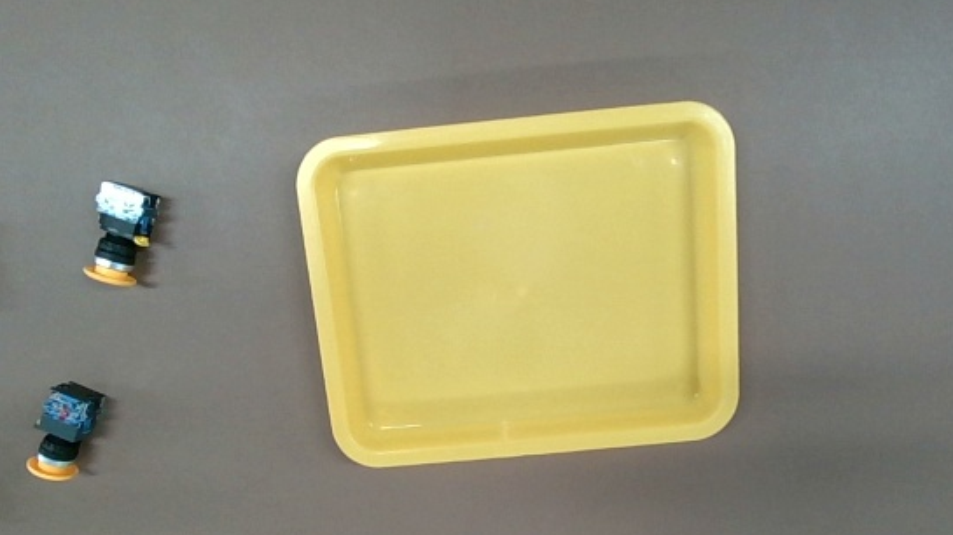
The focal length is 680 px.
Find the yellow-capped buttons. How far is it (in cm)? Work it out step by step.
Position in the image: (63, 430)
Edges: (44, 480), (81, 385)
Size in the image = sqrt((81 - 44)^2 + (480 - 385)^2) = 102 px
Physical size: about 8.6 cm
Distance = focal length * physical size / size in the image = 680 * 8.6 / 102 = 57.3 cm
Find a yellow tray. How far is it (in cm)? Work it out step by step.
Position in the image: (527, 130)
Edges: (314, 307), (739, 266)
Size in the image = sqrt((739 - 314)^2 + (307 - 266)^2) = 427 px
Physical size: about 33.6 cm
Distance = focal length * physical size / size in the image = 680 * 33.6 / 427 = 53.5 cm
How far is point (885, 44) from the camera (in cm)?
51.1
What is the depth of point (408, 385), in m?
0.576
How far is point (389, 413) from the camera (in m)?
0.582
